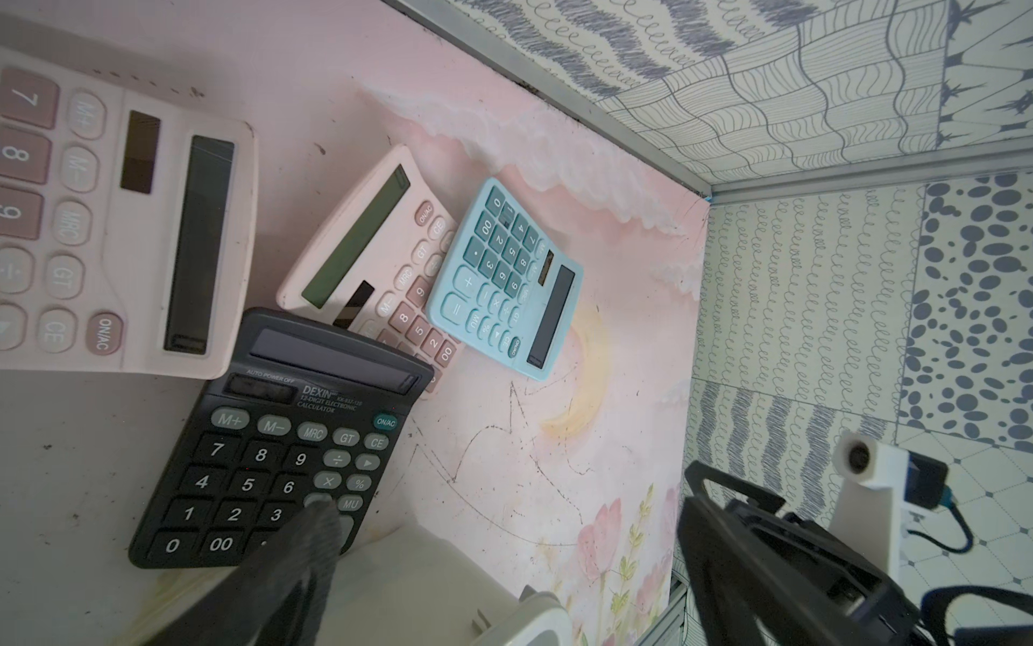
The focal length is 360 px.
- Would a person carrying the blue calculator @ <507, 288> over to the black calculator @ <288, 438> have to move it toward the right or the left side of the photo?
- Left
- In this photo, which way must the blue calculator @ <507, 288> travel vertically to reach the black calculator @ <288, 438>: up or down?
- Down
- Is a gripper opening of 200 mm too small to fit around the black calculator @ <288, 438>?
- No
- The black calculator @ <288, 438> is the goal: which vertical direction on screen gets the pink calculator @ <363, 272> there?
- Down
